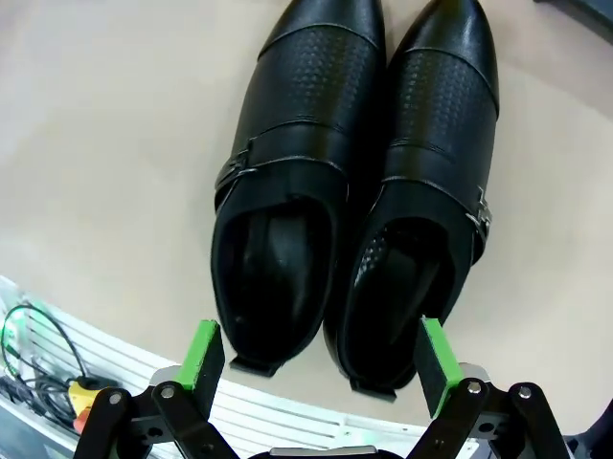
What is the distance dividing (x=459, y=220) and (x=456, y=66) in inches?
3.74

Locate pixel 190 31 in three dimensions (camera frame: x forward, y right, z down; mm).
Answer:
(232, -93, -163)

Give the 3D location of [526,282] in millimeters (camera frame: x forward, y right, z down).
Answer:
(250, 184, 39)

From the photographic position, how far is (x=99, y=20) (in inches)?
9.16

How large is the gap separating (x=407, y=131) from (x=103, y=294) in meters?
0.30

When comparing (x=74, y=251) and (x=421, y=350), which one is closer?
(x=421, y=350)

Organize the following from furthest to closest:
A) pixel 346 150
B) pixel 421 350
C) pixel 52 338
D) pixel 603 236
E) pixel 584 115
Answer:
1. pixel 52 338
2. pixel 603 236
3. pixel 584 115
4. pixel 346 150
5. pixel 421 350

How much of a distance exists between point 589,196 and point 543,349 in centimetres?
14.7

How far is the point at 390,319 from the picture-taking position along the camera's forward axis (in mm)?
171

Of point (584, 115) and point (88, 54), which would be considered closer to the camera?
point (584, 115)

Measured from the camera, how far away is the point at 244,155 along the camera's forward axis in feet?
0.57

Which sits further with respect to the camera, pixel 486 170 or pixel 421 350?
pixel 486 170

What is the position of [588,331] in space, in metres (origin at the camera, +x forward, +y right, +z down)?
(0.254, 0.279, 0.094)

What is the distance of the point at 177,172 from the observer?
258 mm

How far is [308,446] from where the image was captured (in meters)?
0.47

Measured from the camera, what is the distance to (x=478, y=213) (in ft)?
0.54

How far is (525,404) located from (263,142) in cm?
15.9

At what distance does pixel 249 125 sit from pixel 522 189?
0.21m

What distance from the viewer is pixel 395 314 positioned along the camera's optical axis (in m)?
0.17

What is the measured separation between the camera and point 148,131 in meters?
0.25

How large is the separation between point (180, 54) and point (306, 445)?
0.54 m

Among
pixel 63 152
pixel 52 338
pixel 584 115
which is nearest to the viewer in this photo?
pixel 584 115

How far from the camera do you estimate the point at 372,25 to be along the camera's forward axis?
185mm
